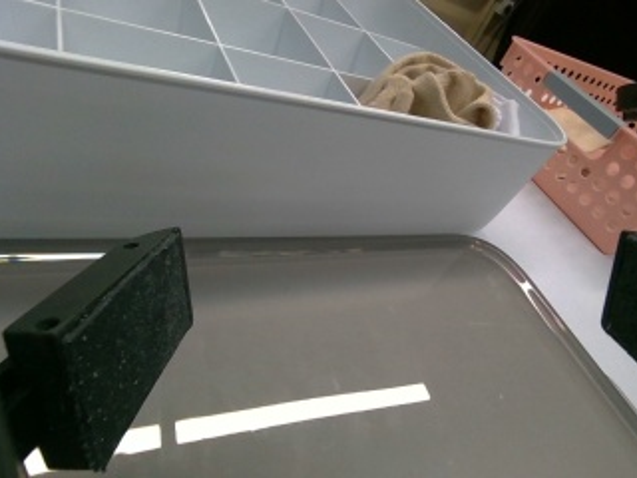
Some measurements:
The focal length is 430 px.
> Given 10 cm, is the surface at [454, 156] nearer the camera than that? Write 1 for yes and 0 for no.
0
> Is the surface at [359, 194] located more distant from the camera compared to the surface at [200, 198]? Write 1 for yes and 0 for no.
1
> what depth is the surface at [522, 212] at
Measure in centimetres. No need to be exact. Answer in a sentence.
The camera is separated from the surface at [522, 212] by 32 cm.
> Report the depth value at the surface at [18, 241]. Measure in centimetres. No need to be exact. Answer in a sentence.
From where the picture was taken, the surface at [18, 241] is about 15 cm away.
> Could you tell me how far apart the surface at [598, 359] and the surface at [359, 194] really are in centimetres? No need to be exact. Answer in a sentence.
The estimated distance from the surface at [359, 194] to the surface at [598, 359] is 16 cm.
